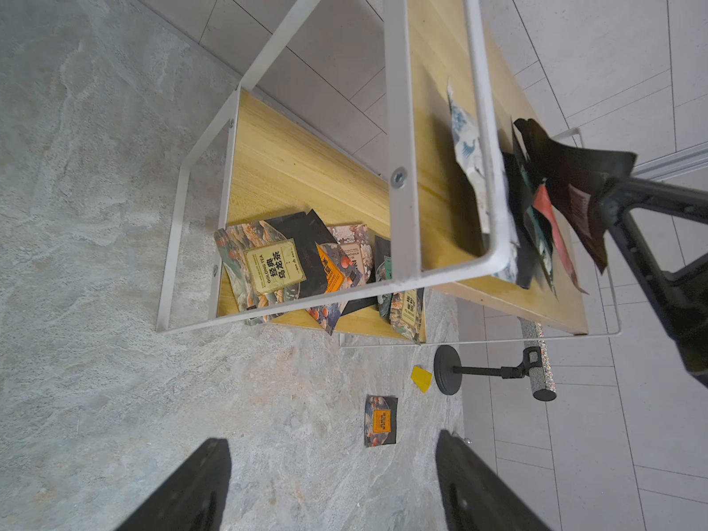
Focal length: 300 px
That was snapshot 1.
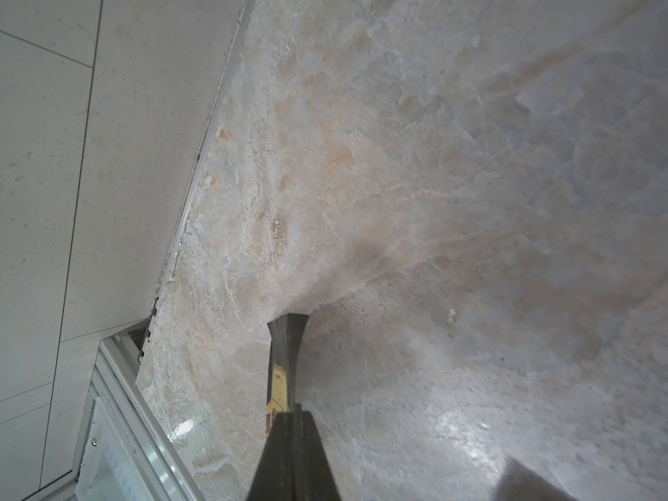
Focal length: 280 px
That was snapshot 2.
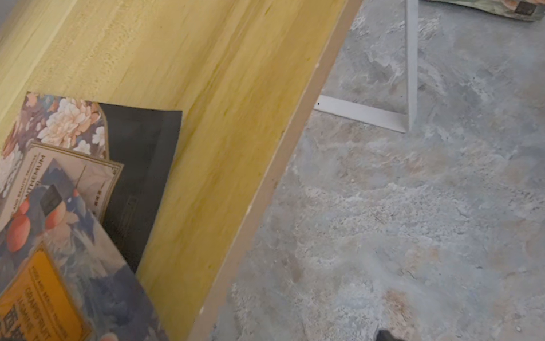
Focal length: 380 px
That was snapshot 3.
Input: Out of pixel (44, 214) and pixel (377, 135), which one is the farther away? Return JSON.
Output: {"estimate": "pixel (377, 135)"}
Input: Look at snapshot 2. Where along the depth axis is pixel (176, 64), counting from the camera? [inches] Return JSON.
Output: {"estimate_in": 7.5}
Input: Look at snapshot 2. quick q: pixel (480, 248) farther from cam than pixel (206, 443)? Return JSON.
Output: {"estimate": false}
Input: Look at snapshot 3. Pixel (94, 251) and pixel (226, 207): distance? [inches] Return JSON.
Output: {"estimate_in": 1.6}
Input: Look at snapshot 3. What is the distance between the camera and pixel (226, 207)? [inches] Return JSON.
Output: {"estimate_in": 4.2}
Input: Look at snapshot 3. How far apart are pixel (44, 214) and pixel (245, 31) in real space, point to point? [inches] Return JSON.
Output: {"estimate_in": 3.5}
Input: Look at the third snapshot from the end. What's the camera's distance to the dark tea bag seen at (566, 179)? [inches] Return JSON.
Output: {"estimate_in": 8.1}
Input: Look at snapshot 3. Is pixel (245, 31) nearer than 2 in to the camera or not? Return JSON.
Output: {"estimate": false}
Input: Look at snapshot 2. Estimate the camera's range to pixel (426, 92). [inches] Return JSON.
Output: {"estimate_in": 4.7}
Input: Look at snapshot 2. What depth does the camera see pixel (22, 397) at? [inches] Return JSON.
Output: {"estimate_in": 9.1}
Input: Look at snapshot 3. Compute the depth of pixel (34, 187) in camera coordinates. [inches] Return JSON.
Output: {"estimate_in": 5.0}
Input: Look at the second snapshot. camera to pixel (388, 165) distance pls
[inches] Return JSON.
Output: {"estimate_in": 5.0}
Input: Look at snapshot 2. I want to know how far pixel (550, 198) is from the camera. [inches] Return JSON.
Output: {"estimate_in": 4.2}
